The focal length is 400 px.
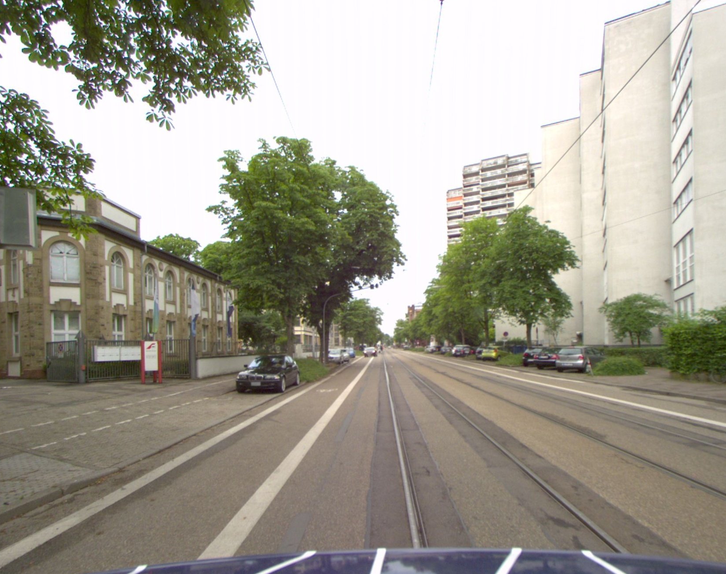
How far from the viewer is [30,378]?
19435mm

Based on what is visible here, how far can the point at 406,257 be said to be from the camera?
100ft

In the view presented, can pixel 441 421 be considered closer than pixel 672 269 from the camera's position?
Yes

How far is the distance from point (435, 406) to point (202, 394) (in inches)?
347

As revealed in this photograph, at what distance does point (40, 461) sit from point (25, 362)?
1765 cm

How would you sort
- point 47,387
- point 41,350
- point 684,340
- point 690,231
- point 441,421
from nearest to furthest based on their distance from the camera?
point 441,421 → point 684,340 → point 47,387 → point 41,350 → point 690,231

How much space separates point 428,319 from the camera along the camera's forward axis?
70.3m

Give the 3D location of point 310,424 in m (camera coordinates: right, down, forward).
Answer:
(-1.18, 3.12, 8.81)

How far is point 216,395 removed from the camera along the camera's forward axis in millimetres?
14299

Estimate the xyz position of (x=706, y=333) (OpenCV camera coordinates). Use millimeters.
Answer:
(12065, 1623, 13318)

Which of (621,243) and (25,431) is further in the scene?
(621,243)

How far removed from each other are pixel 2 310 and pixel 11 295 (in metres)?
1.15

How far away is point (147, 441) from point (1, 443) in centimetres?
248

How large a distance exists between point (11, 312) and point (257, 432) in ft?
66.2

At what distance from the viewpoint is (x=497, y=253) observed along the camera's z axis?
32.6 meters

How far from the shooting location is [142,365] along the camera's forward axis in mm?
16462

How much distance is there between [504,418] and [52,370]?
763 inches

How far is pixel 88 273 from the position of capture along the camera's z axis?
2133 cm

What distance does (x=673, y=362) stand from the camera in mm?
14508

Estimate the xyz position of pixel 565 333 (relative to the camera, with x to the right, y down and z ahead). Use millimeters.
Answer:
(22155, 5053, 42068)

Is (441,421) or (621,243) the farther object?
(621,243)

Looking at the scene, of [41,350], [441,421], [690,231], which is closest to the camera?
[441,421]

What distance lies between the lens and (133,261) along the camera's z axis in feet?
81.4
